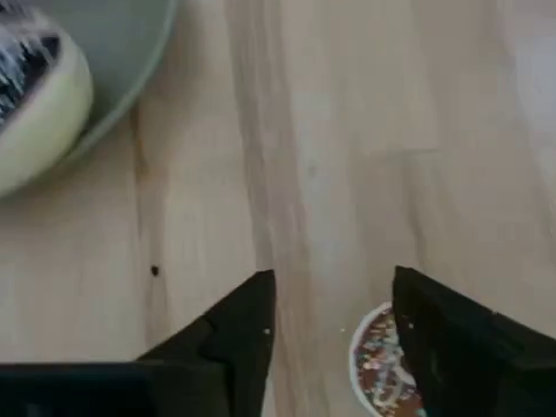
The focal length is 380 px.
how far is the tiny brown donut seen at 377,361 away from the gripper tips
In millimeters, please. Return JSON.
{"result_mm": 76}

